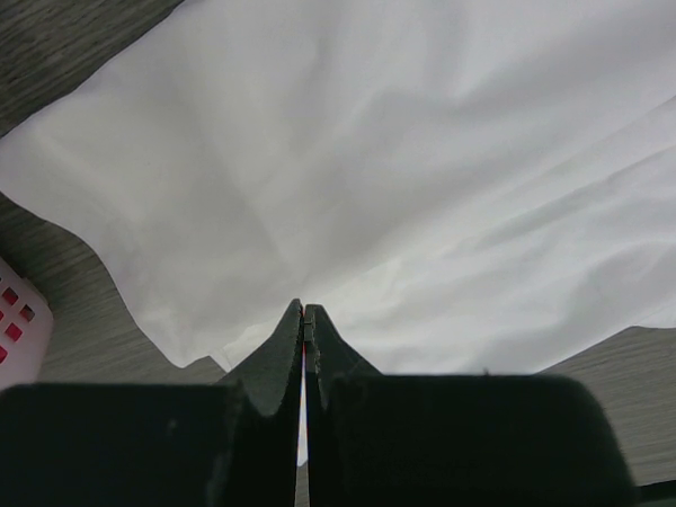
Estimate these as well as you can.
**Question:** Distance from the jaw tips to the white cloth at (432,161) along the approach axis? Round it.
**Answer:** 5 centimeters

**Question:** How far left or right should I steer the arm to line up with the white cloth? Round it.
**Answer:** Right: 5 centimeters

